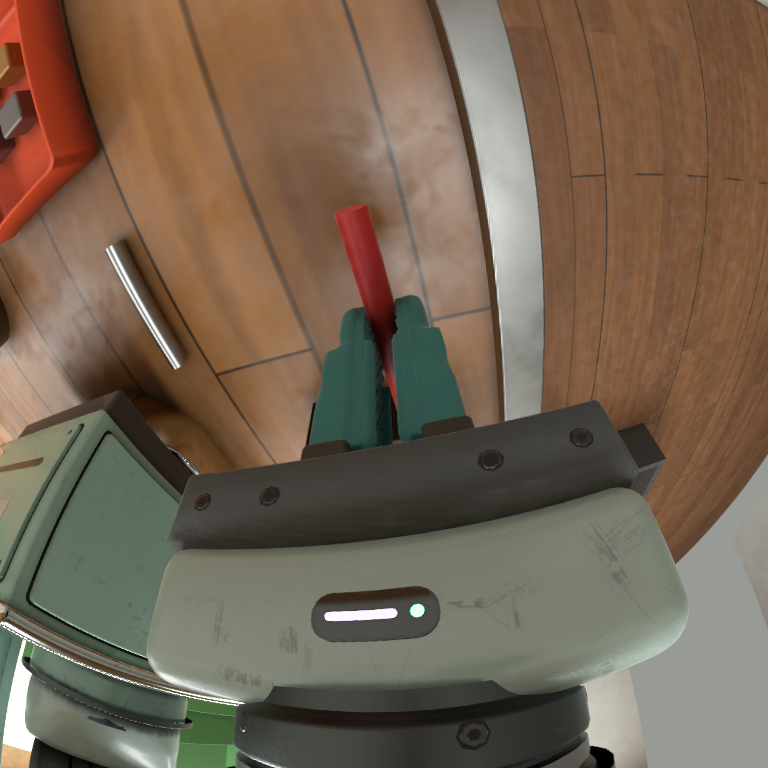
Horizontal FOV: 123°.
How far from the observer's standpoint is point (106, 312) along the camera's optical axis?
23.1 centimetres

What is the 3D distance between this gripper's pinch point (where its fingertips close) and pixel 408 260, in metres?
0.092

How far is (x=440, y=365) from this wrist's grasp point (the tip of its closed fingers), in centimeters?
5.6

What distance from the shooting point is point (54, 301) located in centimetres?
21.7

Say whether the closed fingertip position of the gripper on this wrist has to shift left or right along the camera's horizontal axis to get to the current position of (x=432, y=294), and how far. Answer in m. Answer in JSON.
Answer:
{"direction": "right", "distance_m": 0.032}

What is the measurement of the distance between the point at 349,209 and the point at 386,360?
0.063 meters

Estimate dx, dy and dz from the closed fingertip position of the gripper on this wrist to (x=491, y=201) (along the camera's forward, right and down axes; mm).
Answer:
(27, 60, -81)

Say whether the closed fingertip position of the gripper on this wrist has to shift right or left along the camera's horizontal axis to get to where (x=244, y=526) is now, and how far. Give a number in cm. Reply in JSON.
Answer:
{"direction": "left", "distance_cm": 2.9}

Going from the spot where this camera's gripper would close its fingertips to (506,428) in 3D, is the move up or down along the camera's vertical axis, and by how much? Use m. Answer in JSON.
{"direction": "down", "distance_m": 0.032}

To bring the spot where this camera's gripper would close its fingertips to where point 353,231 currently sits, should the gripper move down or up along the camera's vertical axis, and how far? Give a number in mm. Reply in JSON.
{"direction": "up", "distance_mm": 29}

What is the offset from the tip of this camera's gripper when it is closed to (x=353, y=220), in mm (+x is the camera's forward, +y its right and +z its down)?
(-41, -12, -32)

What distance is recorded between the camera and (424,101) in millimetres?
158

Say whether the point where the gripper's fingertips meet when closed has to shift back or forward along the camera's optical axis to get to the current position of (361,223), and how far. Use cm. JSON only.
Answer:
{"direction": "back", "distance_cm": 4.0}

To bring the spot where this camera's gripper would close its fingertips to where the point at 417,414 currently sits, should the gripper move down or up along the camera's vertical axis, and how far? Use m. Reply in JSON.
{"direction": "down", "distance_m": 0.031}

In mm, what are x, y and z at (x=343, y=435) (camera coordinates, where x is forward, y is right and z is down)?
(88, -10, 13)

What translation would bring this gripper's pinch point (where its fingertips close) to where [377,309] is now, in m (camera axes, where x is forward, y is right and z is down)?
(-0.019, -0.004, -0.005)

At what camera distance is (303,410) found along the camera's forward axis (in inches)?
11.91

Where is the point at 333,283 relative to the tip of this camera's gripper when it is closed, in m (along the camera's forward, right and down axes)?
(0.079, -0.036, -0.044)
